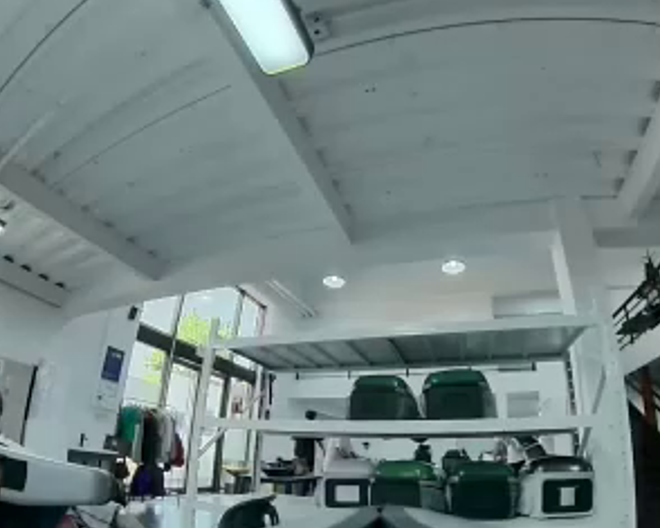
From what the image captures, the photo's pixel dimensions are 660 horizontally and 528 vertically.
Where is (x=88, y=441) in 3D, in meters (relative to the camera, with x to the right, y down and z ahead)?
(-3.242, 2.085, 3.626)

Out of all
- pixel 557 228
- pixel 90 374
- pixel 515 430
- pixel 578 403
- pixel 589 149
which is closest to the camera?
pixel 515 430

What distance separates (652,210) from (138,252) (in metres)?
4.009

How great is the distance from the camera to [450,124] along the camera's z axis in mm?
1671

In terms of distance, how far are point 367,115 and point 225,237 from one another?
5.150 feet

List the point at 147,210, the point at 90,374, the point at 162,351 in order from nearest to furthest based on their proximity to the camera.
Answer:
the point at 147,210 → the point at 90,374 → the point at 162,351

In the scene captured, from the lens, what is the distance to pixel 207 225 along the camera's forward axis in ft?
8.714

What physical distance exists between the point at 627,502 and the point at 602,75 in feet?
5.991

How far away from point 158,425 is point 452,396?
4.836 meters

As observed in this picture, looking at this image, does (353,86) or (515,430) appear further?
(353,86)

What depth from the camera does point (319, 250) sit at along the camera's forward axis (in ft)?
8.243

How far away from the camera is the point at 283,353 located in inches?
74.44

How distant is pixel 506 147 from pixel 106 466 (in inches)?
214.16

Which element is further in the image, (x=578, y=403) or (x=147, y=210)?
(x=147, y=210)

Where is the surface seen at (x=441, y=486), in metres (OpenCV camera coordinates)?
(0.452, 0.928, 1.163)

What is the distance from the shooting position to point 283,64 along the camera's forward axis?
1169 mm

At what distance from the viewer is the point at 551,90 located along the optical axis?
1.367 m

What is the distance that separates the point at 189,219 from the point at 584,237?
2717 millimetres

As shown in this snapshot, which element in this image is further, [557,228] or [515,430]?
[557,228]

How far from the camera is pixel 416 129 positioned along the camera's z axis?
1.738 m

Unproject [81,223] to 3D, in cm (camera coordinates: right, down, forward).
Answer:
(-195.9, -39.3, 250.5)

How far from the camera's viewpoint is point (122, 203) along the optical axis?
2439 millimetres

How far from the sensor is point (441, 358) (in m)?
1.777
